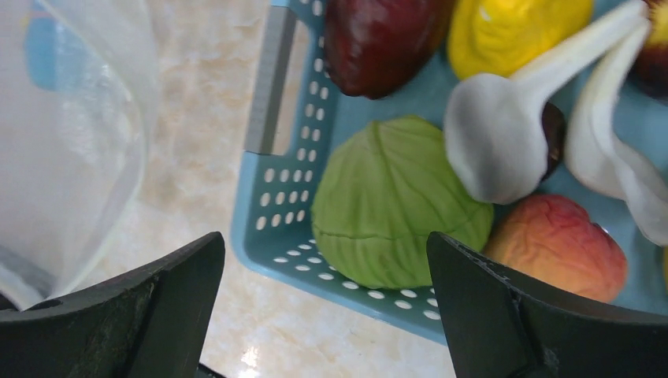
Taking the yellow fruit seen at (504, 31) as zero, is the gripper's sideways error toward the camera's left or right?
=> Left
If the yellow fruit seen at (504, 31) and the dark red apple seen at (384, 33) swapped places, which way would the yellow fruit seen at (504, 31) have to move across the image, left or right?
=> Left
